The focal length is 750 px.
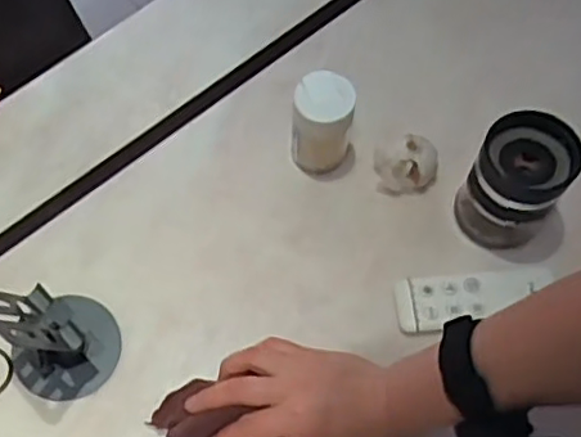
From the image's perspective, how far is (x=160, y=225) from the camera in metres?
0.664

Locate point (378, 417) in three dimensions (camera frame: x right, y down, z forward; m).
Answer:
(0.063, 0.142, 0.540)

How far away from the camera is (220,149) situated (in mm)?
716

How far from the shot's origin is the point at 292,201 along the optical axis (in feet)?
2.282

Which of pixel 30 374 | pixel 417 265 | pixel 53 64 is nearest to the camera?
pixel 30 374

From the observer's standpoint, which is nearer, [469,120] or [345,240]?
[345,240]

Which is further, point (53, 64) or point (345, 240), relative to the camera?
point (53, 64)

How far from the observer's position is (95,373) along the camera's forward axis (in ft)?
1.972

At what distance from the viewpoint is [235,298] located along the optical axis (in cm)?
64.5

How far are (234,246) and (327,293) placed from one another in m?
0.091

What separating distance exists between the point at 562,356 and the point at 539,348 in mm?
14

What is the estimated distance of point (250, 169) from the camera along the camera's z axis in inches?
28.00

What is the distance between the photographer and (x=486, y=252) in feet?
2.220

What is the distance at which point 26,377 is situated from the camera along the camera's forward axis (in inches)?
23.32

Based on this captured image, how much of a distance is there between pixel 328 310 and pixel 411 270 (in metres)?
0.084

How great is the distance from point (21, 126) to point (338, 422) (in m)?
0.399

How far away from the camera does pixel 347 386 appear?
0.555 meters

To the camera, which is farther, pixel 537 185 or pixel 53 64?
pixel 53 64

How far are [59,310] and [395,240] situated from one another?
300mm

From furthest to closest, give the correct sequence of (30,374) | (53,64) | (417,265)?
1. (53,64)
2. (417,265)
3. (30,374)

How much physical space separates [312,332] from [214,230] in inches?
4.94

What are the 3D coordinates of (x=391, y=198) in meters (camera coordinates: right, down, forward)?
(0.092, -0.018, 0.710)

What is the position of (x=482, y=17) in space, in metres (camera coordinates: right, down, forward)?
(0.207, -0.217, 0.857)
